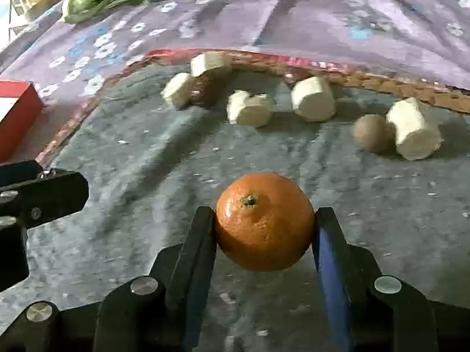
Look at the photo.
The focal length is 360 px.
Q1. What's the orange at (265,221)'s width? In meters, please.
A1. 0.032 m

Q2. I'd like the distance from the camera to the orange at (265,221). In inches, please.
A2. 4.1 in

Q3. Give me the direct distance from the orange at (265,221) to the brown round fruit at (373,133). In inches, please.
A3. 4.5 in

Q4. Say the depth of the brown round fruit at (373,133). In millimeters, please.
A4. 197 mm

